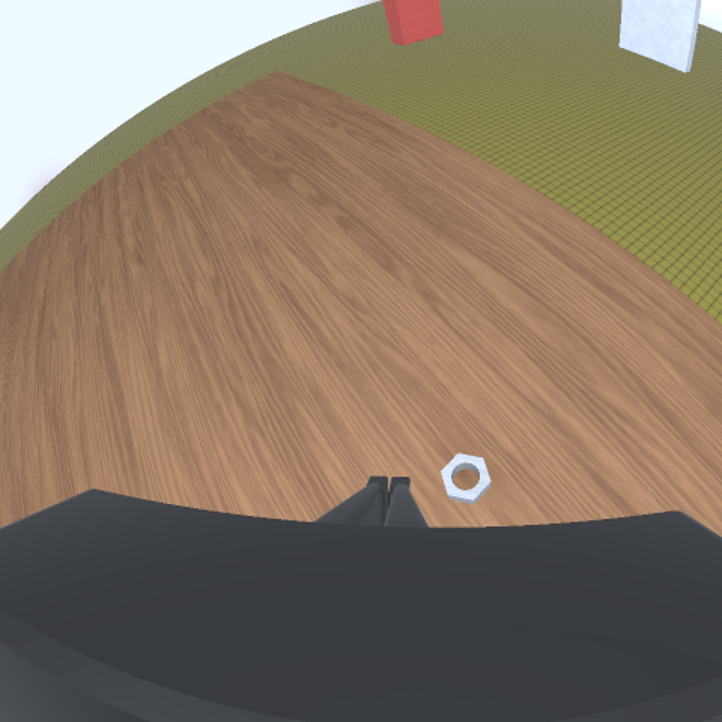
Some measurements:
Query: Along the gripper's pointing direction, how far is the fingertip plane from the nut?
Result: 3.9 cm ahead.
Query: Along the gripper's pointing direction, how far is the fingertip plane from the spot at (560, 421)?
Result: 5.0 cm ahead.
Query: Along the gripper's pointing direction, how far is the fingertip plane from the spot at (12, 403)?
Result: 12.0 cm ahead.
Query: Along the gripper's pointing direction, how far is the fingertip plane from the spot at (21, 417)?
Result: 10.9 cm ahead.
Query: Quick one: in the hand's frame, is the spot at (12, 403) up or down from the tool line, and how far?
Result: A correction of 0.3 cm up.
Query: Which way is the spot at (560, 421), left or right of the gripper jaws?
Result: It's right for the spot at (560, 421).
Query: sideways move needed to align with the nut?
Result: 2.8 cm to the right, roughly.
